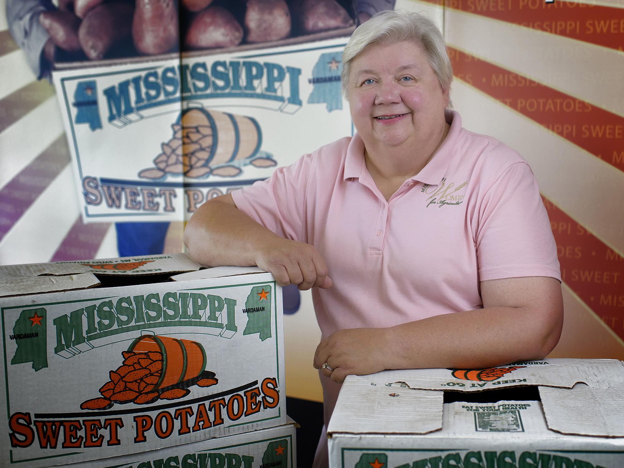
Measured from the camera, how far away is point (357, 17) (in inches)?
87.9

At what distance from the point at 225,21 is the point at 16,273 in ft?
5.52

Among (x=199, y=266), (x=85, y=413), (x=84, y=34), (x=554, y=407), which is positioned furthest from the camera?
(x=84, y=34)

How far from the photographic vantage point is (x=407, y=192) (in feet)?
4.27

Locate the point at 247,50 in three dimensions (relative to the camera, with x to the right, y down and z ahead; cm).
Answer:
(-27, -78, 244)

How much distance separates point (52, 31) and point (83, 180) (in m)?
0.63

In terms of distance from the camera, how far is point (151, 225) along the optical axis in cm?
256

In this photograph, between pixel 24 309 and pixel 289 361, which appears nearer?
pixel 24 309

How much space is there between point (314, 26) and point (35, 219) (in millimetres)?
1429

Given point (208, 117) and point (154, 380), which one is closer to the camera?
point (154, 380)

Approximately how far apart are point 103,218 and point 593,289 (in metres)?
1.98

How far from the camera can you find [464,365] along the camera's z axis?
3.33ft

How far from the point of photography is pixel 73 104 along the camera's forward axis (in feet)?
8.05

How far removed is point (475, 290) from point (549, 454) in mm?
546

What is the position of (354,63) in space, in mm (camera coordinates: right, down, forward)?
(100, -399, 1340)

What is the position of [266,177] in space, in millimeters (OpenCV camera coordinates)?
(-200, -249, 2502)

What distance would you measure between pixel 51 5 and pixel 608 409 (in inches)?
98.4

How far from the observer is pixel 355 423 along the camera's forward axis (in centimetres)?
76

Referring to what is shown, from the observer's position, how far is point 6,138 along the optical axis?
7.81ft

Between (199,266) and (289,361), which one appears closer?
(199,266)

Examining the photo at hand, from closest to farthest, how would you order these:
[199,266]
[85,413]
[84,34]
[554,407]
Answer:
[554,407] < [85,413] < [199,266] < [84,34]

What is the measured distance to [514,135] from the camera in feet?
6.55

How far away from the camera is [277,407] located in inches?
41.9
